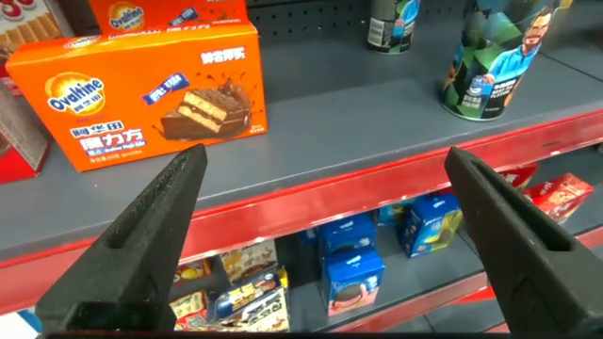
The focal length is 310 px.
> What's the distance to the orange cake box at 141,94 from the camera position? Give it in centimetres. Round it.
24
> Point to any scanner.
Not in frame.
